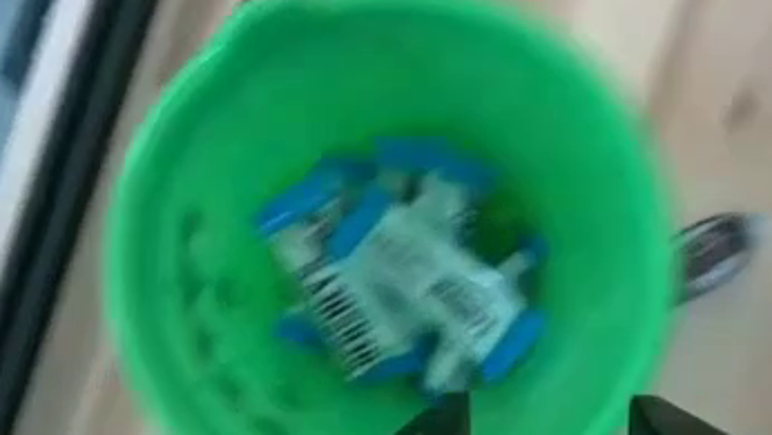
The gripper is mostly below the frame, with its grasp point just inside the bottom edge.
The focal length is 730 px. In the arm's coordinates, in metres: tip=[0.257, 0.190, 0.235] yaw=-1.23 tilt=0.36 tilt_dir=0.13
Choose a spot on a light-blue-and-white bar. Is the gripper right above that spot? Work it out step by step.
Light-blue-and-white bar: pixel (416, 293)
Spot straight below the gripper: (480, 346)
Error right in the picture ≈ -0.026 m
Error up in the picture ≈ 0.022 m
Picture right, in the arm's axes = (cos(yaw), sin(yaw)) = (cos(-1.23), sin(-1.23)) = (0.334, -0.942)
Picture up, in the arm's axes = (-sin(yaw), cos(yaw)) = (0.942, 0.334)
Move = error right · picture right + error up · picture up = -0.026 · (0.334, -0.942) + 0.022 · (0.942, 0.334) = (0.012, 0.032) m
Goal = tip + move = (0.257, 0.190) + (0.012, 0.032) = (0.269, 0.222) m
Length of the move = √(0.012² + 0.032²) = 0.034 m
Lined up (within 0.02 m)? 0.034 ≥ 0.02, so no
